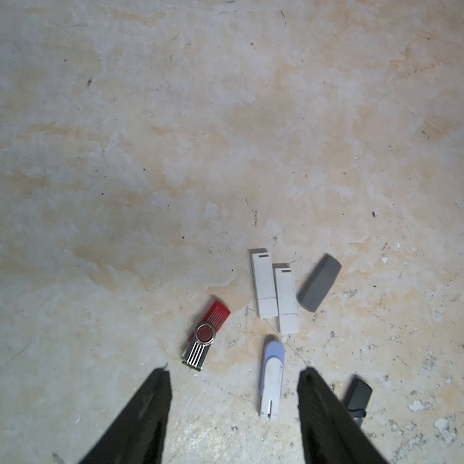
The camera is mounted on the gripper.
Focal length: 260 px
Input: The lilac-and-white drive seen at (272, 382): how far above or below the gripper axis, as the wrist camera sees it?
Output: down 11.7 centimetres
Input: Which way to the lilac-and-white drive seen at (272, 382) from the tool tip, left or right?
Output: right
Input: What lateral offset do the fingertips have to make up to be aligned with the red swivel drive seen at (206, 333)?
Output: left 2.8 centimetres
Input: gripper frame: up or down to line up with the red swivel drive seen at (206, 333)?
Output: down
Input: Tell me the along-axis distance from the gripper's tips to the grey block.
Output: 13.6 centimetres
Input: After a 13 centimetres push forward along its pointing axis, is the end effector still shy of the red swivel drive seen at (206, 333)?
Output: nope
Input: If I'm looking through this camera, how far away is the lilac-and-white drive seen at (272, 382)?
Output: 22.0 centimetres
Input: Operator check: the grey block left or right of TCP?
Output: right
